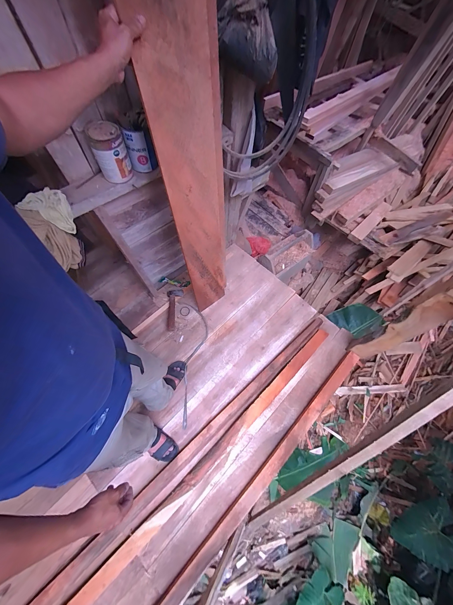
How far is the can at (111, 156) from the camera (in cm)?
73.7
